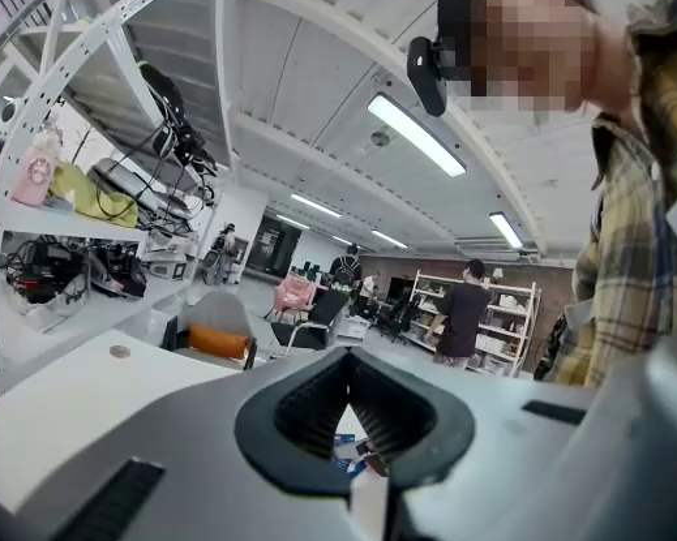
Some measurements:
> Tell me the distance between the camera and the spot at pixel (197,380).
0.42 m.
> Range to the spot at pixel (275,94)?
1.73 m.
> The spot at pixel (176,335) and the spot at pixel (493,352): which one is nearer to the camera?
The spot at pixel (176,335).
